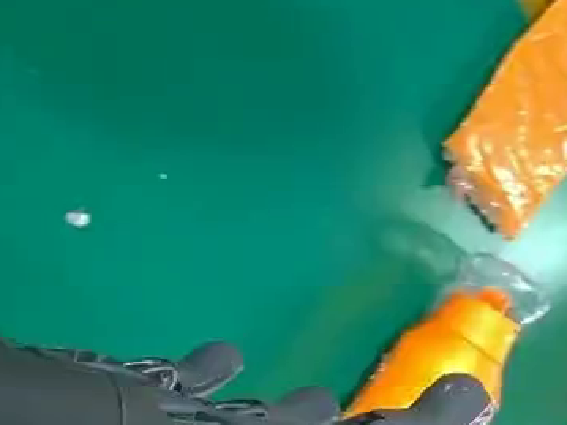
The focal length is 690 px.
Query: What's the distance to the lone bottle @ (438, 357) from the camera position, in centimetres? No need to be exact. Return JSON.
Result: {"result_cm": 41}
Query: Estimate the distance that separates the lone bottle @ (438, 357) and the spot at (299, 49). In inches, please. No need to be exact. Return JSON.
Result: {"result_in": 8}
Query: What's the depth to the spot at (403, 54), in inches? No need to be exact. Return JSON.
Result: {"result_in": 14}
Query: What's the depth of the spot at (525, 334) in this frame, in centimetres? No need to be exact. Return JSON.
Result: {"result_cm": 57}
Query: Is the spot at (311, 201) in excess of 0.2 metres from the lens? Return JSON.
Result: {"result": true}
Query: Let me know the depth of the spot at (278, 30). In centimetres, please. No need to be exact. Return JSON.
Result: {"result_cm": 31}
